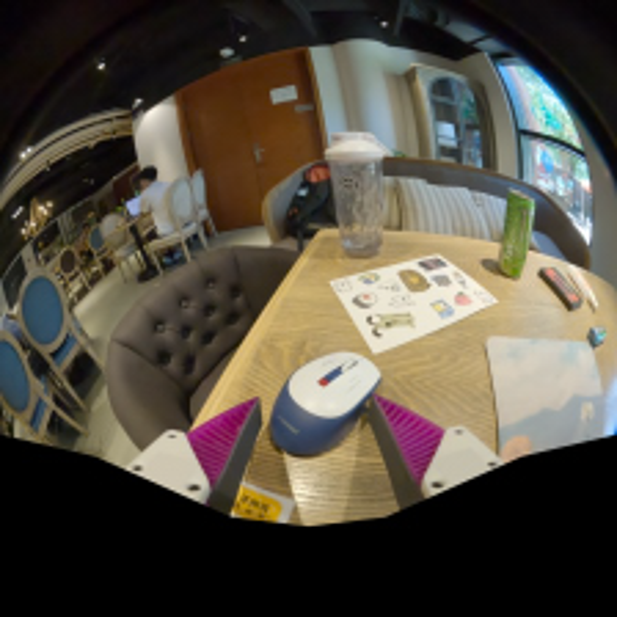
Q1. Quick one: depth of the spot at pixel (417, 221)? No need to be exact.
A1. 95cm

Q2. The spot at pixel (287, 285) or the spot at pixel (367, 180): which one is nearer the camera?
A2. the spot at pixel (367, 180)

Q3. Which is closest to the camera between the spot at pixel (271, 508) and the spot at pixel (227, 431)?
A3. the spot at pixel (227, 431)

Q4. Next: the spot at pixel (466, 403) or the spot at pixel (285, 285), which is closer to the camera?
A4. the spot at pixel (466, 403)

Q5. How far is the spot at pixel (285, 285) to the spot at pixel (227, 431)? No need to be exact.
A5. 30cm

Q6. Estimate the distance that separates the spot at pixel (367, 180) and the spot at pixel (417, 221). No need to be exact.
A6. 77cm

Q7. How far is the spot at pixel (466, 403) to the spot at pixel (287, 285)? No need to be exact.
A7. 30cm

